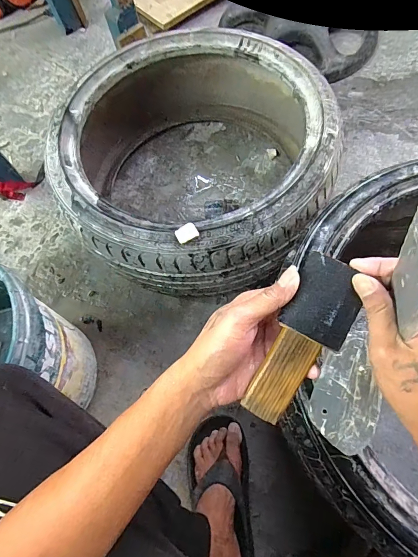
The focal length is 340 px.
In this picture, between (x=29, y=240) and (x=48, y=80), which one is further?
(x=48, y=80)

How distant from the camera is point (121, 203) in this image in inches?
34.97

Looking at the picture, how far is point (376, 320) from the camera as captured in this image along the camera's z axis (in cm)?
26.7

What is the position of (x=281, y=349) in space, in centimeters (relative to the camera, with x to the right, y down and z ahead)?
(6.4, 6.3, 30.2)

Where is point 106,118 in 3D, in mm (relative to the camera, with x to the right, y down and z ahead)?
(-263, -410, 877)

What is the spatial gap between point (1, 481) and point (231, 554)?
38.4 cm

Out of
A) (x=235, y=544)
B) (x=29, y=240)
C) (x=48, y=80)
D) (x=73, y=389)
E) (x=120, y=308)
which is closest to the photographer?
(x=235, y=544)

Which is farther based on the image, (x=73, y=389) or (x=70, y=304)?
(x=70, y=304)

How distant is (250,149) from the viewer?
93.0 centimetres

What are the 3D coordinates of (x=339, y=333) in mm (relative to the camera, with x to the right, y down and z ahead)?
(109, 46, 284)

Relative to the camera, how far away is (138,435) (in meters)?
0.287

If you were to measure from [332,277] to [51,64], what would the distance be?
127.6 cm

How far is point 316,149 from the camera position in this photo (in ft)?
2.024

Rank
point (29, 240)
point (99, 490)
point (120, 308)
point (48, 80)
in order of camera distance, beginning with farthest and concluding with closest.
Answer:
point (48, 80), point (29, 240), point (120, 308), point (99, 490)

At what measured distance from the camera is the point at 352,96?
0.994 m

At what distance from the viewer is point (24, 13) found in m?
1.270

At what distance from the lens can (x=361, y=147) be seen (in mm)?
923

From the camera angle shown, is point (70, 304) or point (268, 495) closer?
point (268, 495)

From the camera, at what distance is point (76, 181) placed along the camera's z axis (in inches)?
25.06

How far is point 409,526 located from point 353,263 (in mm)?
313

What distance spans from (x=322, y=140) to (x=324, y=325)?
1.501 feet

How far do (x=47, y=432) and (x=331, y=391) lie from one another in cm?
32.3
